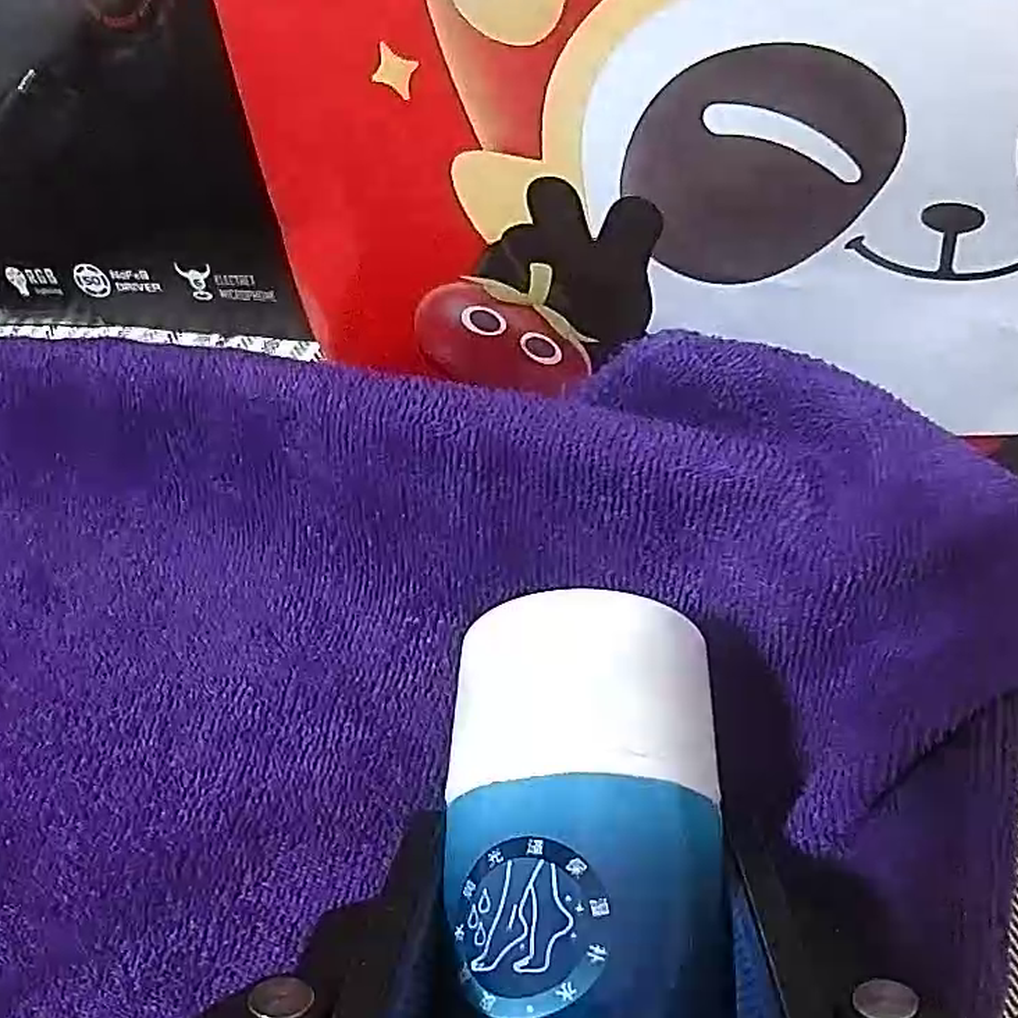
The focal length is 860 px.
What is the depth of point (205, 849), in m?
0.125
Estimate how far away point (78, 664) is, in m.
0.141
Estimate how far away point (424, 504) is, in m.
0.131
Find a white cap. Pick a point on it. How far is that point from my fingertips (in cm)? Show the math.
Where the fingertips would meet: at (590, 854), depth ≈ 12.9 cm
White cap: at (569, 682), depth ≈ 10.1 cm
Forward = object depth - fingertip depth = 10.1 - 12.9 = -2.8 cm
Right of the fingertips ≈ -0.3 cm
Down from the fingertips ≈ -2.9 cm
Distance = √(forward² + right² + down²) = √((-2.8)² + (-0.3)² + (-2.9)²) = 4.0 cm
